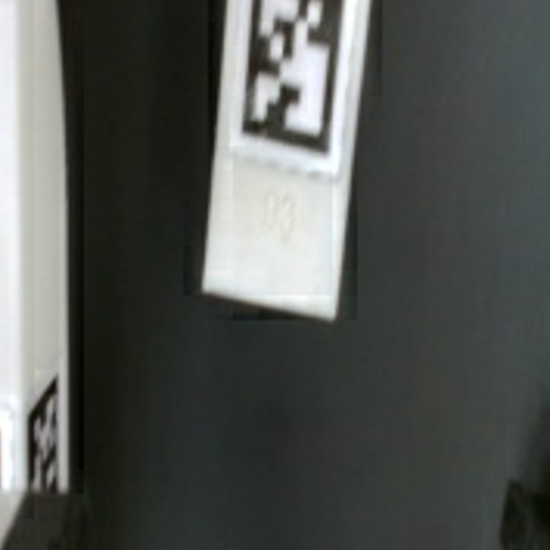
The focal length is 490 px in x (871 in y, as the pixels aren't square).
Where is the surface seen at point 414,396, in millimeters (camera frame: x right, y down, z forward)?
(41, 20, 147)

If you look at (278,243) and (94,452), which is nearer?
(278,243)

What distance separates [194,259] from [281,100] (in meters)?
0.044

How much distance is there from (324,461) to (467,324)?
0.048 metres

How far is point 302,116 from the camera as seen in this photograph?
10.6 centimetres

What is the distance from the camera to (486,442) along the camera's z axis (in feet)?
0.494

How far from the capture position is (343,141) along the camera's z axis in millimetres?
107

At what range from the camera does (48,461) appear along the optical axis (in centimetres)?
12.5

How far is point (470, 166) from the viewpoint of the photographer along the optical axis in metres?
0.142

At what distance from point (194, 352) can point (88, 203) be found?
37 millimetres

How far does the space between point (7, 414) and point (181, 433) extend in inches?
1.88

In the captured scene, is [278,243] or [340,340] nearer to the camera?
[278,243]

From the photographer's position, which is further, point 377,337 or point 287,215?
point 377,337

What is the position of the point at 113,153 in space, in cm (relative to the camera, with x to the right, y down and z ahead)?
(-4.4, -1.9, 13.2)

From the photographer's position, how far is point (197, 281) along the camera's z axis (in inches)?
5.43

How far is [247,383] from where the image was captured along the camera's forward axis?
14.2 centimetres

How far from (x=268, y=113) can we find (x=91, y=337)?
0.217 ft

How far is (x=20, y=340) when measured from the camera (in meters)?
0.106

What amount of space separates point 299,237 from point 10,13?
66mm

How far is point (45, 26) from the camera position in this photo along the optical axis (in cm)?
11.4

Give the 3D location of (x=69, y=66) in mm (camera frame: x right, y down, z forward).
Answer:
(-54, -31, 129)
